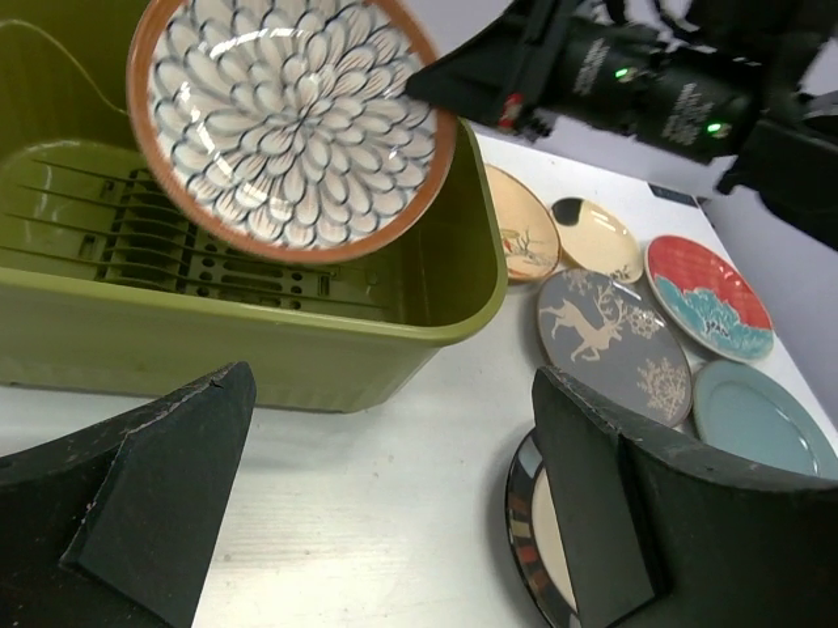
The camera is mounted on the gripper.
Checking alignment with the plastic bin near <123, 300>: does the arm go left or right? left
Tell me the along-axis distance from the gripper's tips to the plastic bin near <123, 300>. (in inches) 3.1
